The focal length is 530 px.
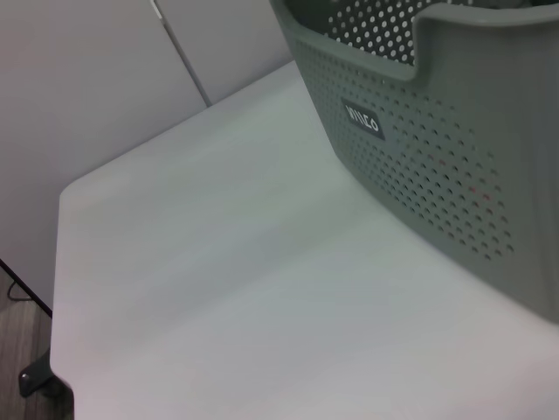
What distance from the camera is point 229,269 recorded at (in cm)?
47.0

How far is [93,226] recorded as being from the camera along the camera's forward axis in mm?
643

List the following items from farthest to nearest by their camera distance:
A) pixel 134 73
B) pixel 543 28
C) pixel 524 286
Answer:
1. pixel 134 73
2. pixel 524 286
3. pixel 543 28

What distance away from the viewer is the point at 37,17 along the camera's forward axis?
2.209ft

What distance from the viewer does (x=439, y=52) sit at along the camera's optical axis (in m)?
0.228

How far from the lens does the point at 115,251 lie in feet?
1.882

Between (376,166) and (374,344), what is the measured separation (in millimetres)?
127

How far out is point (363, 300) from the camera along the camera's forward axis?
14.95 inches

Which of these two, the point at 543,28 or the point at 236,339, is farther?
the point at 236,339

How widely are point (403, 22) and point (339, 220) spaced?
0.681ft

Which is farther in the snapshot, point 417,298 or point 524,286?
point 417,298

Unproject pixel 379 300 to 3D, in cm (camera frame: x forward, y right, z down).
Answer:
(37.4, 6.7, 6.2)

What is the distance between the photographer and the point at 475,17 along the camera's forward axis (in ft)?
0.635

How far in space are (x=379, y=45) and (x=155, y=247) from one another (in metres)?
0.302

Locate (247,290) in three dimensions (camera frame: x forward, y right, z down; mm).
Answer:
(438, -31, 64)

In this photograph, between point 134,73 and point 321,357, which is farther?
point 134,73

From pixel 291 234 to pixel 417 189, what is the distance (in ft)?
0.522

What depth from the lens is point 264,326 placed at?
0.400 metres

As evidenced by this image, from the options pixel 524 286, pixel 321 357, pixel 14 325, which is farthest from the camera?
pixel 14 325

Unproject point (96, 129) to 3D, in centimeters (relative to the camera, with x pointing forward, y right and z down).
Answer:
(76.1, -26.9, -12.0)

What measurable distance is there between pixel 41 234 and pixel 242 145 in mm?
378

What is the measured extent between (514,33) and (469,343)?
19.7 centimetres

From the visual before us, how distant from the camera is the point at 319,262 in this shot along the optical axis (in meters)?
0.430
